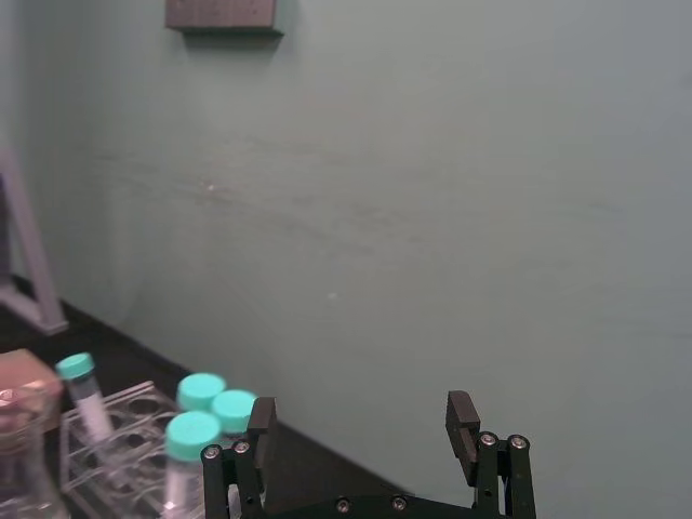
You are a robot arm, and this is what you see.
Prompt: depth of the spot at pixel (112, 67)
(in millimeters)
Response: approx. 941 millimeters

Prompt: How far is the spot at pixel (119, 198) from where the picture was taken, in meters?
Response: approx. 0.999 meters

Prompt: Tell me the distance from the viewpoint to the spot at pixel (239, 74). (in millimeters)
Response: approx. 773 millimeters

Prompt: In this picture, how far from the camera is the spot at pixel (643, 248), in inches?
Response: approx. 19.7 inches

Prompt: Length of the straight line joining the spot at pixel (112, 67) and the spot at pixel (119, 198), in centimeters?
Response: approx. 29.0 centimeters

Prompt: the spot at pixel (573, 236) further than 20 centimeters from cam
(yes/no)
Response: yes

